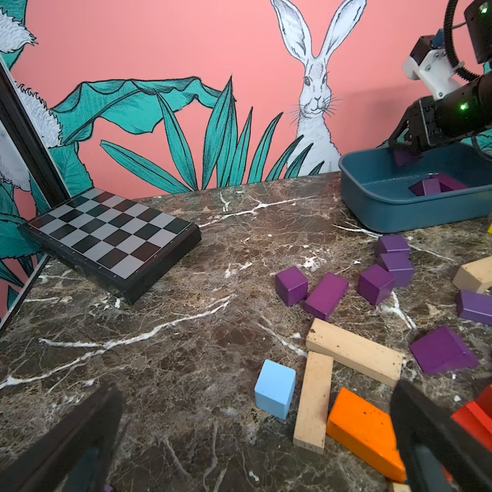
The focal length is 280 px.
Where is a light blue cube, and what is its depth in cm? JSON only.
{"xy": [279, 376], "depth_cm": 24.2}
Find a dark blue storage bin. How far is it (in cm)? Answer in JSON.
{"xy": [380, 199], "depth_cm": 38.0}
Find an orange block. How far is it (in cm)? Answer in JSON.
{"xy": [358, 424], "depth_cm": 21.1}
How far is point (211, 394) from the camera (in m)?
0.26
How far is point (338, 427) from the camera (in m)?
0.21
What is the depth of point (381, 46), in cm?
51.1
